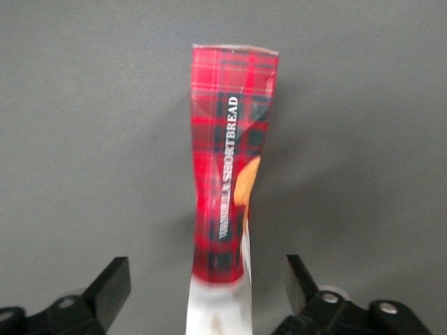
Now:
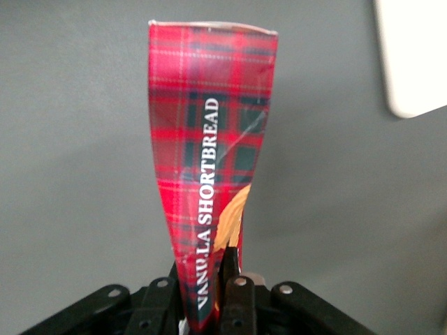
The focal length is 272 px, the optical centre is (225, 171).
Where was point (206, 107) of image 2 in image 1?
moved
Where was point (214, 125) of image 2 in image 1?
moved
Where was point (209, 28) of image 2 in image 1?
moved
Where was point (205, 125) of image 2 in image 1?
moved
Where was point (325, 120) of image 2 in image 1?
[437, 60]
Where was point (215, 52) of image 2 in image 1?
moved
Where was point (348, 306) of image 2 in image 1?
out of view
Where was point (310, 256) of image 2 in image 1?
[430, 306]
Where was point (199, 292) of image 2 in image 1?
moved
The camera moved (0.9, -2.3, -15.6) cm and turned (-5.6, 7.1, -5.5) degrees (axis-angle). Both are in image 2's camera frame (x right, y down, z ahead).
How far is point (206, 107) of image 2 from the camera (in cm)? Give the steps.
Match in image 1: it moved, so can't triangulate
Estimated depth ≈ 9.3 cm
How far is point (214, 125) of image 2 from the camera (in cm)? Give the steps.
Match in image 1: it moved, so can't triangulate
Estimated depth ≈ 9.5 cm
